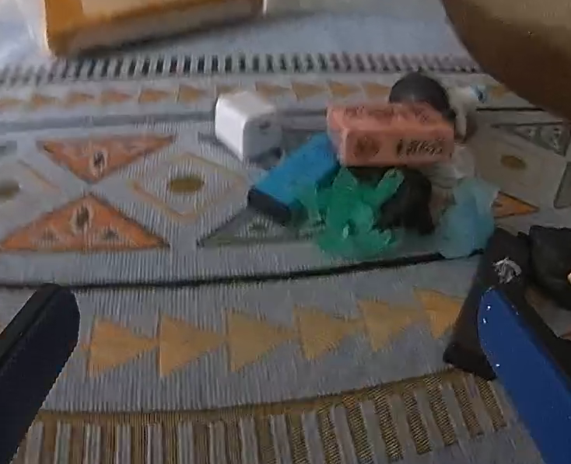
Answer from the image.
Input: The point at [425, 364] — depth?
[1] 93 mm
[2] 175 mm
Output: 2
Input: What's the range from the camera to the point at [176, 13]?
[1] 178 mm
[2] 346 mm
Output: 2
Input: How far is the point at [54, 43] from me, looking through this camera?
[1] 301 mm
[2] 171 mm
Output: 1
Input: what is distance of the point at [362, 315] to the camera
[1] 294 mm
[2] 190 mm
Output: 2
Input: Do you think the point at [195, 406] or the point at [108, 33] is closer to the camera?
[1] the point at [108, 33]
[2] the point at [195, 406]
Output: 2
